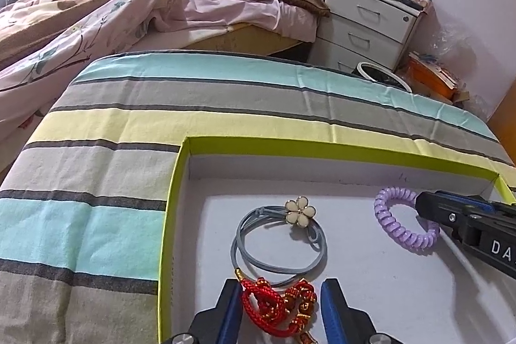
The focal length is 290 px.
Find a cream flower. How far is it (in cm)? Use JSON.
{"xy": [301, 211], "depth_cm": 15.6}
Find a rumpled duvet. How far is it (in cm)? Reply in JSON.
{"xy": [102, 19], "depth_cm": 36.8}
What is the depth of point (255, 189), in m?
0.18
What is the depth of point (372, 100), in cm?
29.4
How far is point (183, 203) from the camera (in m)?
0.15
